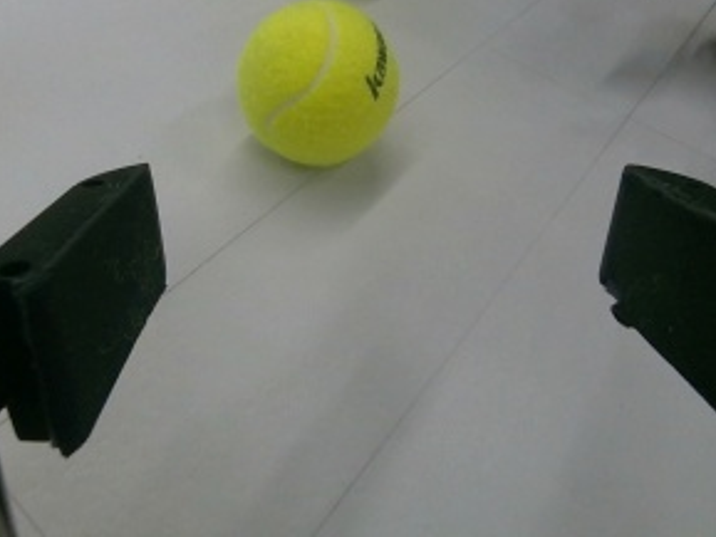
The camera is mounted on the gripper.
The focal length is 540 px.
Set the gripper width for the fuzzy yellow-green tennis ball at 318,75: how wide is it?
6.2 cm

